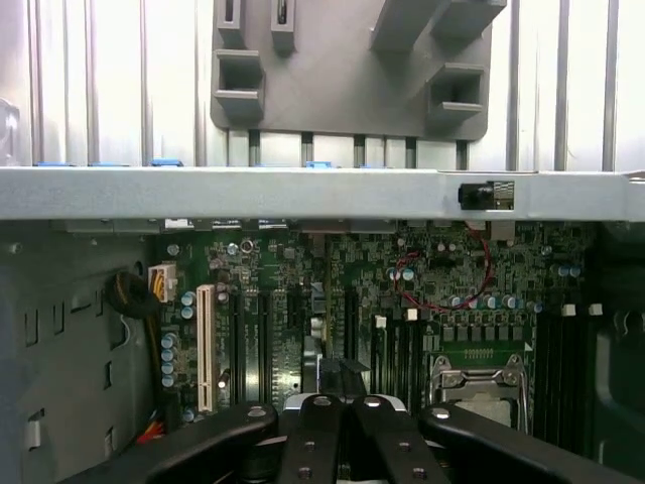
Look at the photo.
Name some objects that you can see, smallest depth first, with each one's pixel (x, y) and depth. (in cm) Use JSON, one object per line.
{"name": "silver metal bar", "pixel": [25, 193], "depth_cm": 12.7}
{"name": "black cable bundle", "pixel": [129, 294], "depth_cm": 22.0}
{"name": "beige connector slot", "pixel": [206, 293], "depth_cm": 27.0}
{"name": "red wire", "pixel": [411, 256], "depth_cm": 28.0}
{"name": "black memory slot", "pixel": [237, 347], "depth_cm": 28.1}
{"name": "black memory slot", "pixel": [265, 307], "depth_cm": 28.3}
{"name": "black memory slot", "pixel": [351, 325], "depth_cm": 28.4}
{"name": "black memory slot", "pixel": [390, 336], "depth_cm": 28.5}
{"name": "black memory slot", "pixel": [415, 329], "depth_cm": 28.5}
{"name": "green circuit board", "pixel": [365, 297], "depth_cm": 28.6}
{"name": "black memory slot", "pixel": [376, 365], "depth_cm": 28.7}
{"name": "black memory slot", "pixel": [403, 389], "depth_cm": 28.9}
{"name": "silver metal bar", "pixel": [36, 133], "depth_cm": 29.1}
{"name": "black memory slot", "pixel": [541, 363], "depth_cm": 29.3}
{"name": "gray plastic tray", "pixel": [390, 68], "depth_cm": 29.5}
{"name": "silver metal bar", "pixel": [512, 146], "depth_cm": 30.9}
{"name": "silver metal bar", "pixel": [560, 153], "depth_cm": 31.1}
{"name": "silver metal bar", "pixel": [609, 137], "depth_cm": 31.2}

